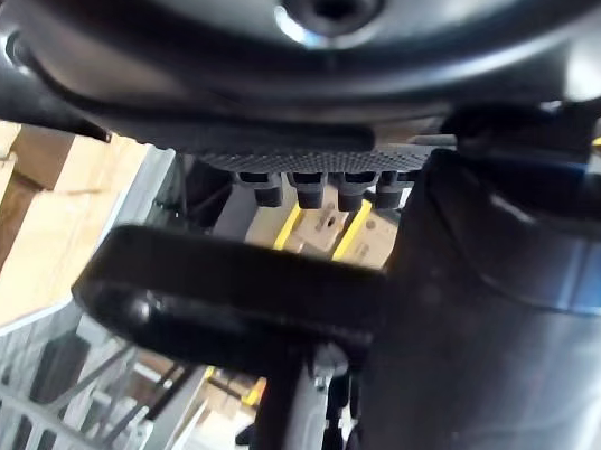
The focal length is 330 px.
Weighing the point at (x=524, y=22) against the point at (x=357, y=271) for camera distance, the nearer is the point at (x=524, y=22).
From where the picture was taken, the point at (x=383, y=322) is about 2.5 in away.
The estimated depth of the point at (x=513, y=155) from the camera is 1.8 in.
The z-distance from the camera to the point at (x=251, y=29) is 1.8 in.
